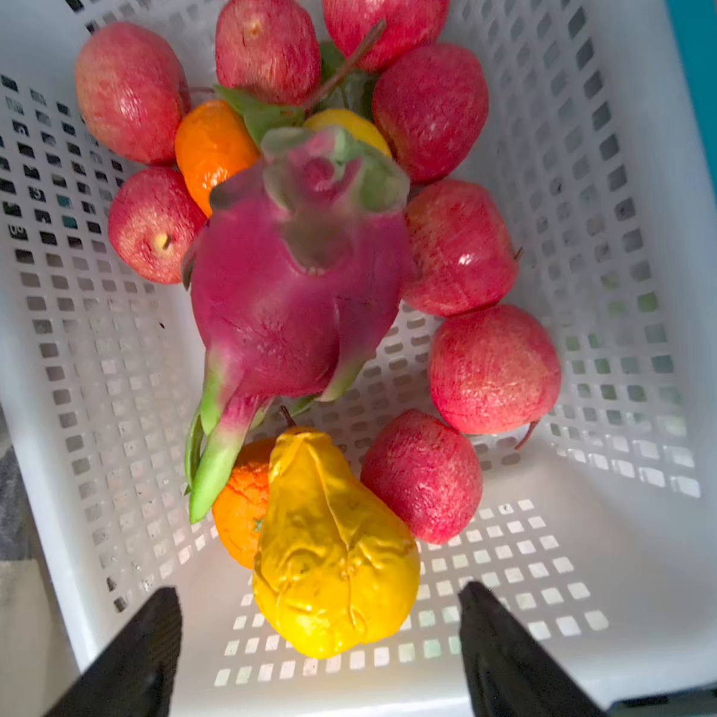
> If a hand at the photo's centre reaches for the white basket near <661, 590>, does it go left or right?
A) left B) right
B) right
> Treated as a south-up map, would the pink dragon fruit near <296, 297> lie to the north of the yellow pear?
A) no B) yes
A) no
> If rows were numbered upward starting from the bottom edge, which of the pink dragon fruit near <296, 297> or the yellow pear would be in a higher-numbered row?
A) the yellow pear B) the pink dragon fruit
B) the pink dragon fruit
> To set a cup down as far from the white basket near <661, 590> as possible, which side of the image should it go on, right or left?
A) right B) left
B) left
